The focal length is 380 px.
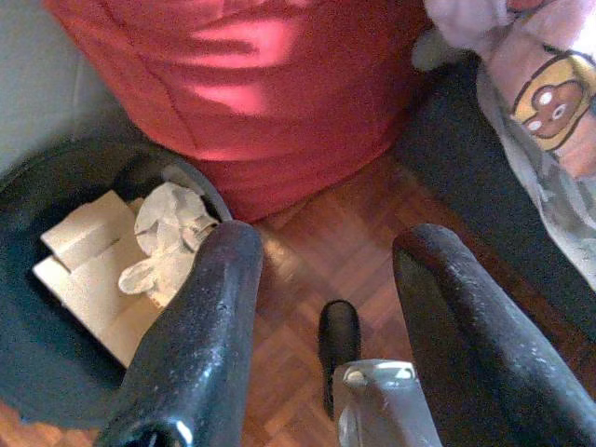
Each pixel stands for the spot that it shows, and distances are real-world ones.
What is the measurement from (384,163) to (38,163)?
1.726ft

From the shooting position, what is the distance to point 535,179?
16.44 inches

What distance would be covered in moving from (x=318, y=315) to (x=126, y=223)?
344mm

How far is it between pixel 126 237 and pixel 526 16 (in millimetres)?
501

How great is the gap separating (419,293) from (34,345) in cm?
50.3

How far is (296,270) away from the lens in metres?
0.663

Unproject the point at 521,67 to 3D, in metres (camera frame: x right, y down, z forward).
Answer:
(0.185, -0.129, 0.306)

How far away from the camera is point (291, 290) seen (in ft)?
2.152

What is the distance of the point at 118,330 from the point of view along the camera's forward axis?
1.572ft

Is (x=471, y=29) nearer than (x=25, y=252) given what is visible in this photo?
Yes

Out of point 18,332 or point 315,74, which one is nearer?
point 315,74

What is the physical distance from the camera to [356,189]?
0.684 metres

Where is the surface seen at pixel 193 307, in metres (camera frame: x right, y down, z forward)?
(-0.019, 0.015, 0.065)

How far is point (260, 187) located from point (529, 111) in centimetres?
32.2

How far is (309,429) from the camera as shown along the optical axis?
0.611 meters

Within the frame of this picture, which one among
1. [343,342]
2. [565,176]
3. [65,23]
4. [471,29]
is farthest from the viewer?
[343,342]

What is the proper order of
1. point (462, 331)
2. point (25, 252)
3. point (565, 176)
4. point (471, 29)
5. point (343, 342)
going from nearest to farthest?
1. point (462, 331)
2. point (471, 29)
3. point (565, 176)
4. point (25, 252)
5. point (343, 342)

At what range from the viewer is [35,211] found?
0.438 metres

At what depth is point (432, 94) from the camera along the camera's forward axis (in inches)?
18.94

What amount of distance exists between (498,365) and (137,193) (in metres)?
0.512

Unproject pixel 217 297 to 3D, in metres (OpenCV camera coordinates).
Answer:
(-0.015, 0.014, 0.067)

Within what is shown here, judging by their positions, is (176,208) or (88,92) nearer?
(88,92)

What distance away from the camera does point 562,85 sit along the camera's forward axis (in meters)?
0.289
